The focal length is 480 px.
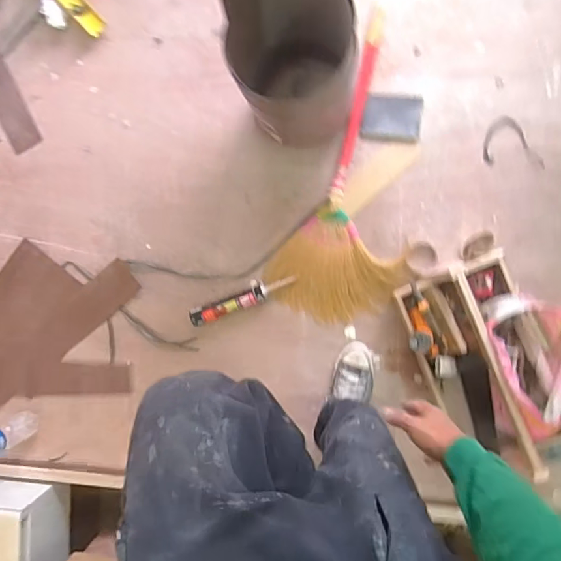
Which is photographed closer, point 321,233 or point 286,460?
point 286,460

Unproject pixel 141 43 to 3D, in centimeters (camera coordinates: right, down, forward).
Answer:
(-36.5, -62.2, 125.1)

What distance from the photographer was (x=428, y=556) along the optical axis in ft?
1.84

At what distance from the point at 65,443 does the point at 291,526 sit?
101.2cm

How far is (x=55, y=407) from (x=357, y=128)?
1139 mm

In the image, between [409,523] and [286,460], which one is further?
[286,460]

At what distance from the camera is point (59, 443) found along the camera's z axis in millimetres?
1371

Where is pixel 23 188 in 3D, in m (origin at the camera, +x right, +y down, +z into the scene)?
(-0.711, -0.256, 1.321)

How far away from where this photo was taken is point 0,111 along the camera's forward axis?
130.1 centimetres

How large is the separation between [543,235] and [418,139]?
0.40 m

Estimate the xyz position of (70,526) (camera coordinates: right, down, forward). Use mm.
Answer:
(-629, 736, 1430)

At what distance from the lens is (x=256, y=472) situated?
2.393 ft

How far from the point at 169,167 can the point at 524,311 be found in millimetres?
954

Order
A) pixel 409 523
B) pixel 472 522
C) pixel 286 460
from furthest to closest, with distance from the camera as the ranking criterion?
pixel 286 460, pixel 409 523, pixel 472 522

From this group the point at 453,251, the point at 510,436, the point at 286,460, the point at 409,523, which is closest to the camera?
the point at 409,523

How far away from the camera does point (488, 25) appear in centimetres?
117.5

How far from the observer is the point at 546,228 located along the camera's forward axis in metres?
1.20

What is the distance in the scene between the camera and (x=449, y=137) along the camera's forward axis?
47.22 inches

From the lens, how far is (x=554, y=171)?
117.6 cm

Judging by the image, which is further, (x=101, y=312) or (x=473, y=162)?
(x=101, y=312)

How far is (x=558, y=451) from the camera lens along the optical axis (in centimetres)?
123.9

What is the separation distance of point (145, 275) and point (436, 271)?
766 millimetres

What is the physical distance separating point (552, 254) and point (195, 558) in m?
1.09
